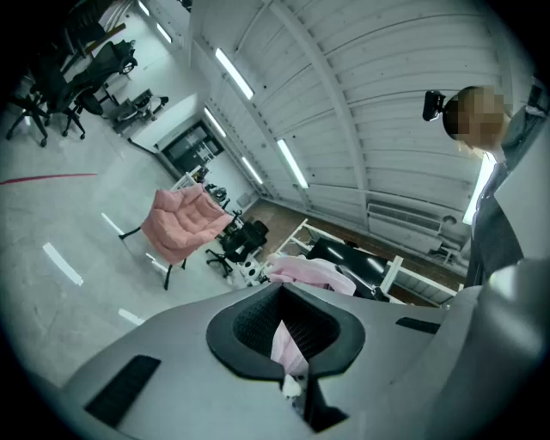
(1) Distance of point column 313, row 241 from camera < 200 cm?
Solution: No.
(2) Is it more than 80 cm from the camera to point column 197, row 259?
Solution: Yes.
(3) Would you say point column 235, row 112 lies more than 760 cm from where the camera is?
Solution: No.
(4) Depth estimate for point column 293, row 231, please. (Unit: cm) Just the number.
Solution: 401
(5) Roughly how far is point column 293, row 231 from point column 160, row 179 in the actual scene, in cm? Just the number.
Solution: 429
(6) For this image, is the camera closer to point column 271, row 119 or not, when compared with point column 270, row 155?
Solution: Yes.
